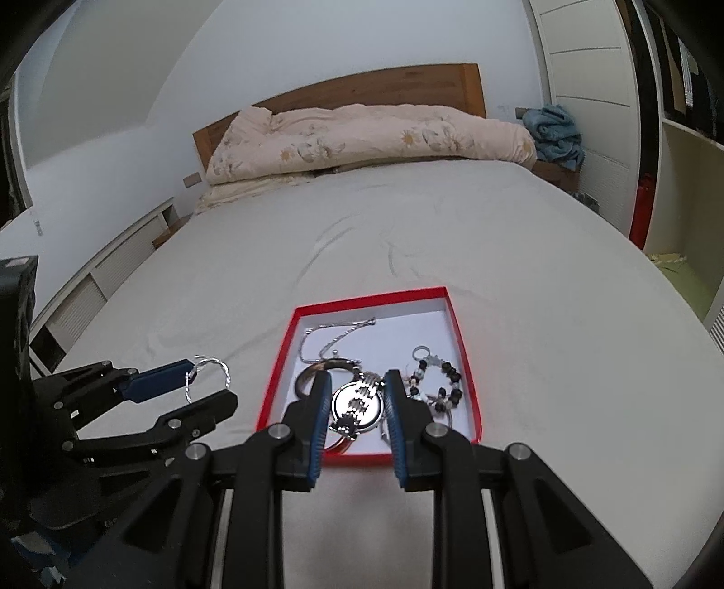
**Where along the depth axis is the surface at (216, 482), counting from the camera? Roughly is fine.**
63 mm

**Say which is more distant from the camera: the surface at (263, 181) or the surface at (425, 494).**
The surface at (263, 181)

**In this image, is the surface at (332, 171) over 2000 mm away from the camera? Return a boolean.**
False

**Check which of the surface at (349, 460) and the surface at (363, 274) is farther from the camera.**
The surface at (363, 274)

**The surface at (287, 487) closer than 100 mm to the lens? Return a boolean.**
True

**Based on this photo, what's the distance between the surface at (332, 171) and the surface at (216, 482)? Roughly is fine.**
1321 mm

